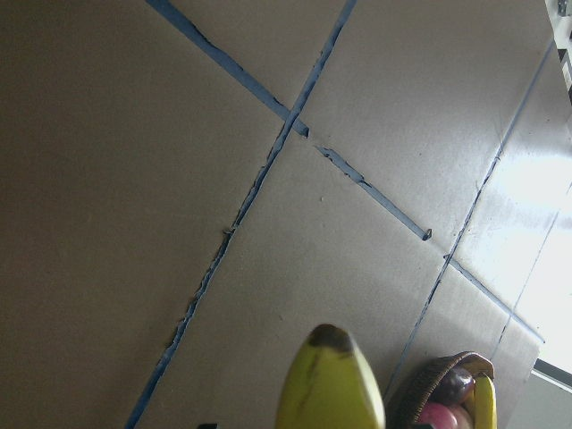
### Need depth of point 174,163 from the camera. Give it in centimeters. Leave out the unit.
29.8

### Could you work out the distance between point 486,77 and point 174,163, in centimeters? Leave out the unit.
45.9

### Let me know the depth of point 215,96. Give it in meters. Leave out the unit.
0.305

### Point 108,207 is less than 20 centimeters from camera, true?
no

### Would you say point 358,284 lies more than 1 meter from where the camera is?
no

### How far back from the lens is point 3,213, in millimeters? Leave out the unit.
238

